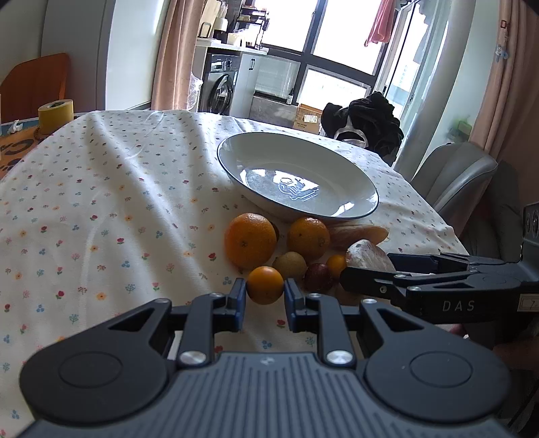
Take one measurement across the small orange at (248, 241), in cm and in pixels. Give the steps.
Real span ~ 4.1 cm
Opposite edges: (224, 241), (276, 241)
Span in the image = 276 - 224 = 52 px
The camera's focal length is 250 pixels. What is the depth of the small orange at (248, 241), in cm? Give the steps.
Distance = focal length * real span / span in the image = 250 * 4.1 / 52 = 19.7 cm
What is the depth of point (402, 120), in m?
1.349
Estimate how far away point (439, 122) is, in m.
1.013
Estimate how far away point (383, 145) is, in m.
1.121
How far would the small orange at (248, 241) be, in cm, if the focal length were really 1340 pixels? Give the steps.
Distance = focal length * real span / span in the image = 1340 * 4.1 / 52 = 105.7 cm
